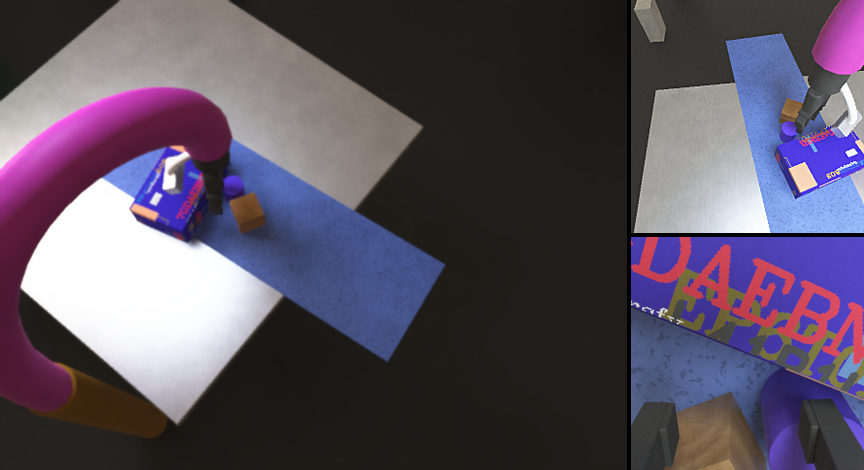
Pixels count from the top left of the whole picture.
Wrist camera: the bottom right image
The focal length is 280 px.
Prompt: How far back from the lens is the block at (715, 465)? No need to be exact. Reply in plain English.
Response: 0.11 meters.

Prompt: How far back from the lens is the spot at pixel (674, 247)? No need to be exact. Reply in plain English.
Response: 0.07 meters.

Prompt: How far back from the lens is the cylinder at (785, 426)? No need to be exact. Reply in plain English.
Response: 0.11 meters.

Prompt: How far back from the lens is the spot at pixel (718, 344)? No need to be exact. Reply in plain English.
Response: 0.14 meters.

Prompt: How far back from the lens is the spot at pixel (714, 441)? No need to be exact. Reply in plain English.
Response: 0.12 meters.

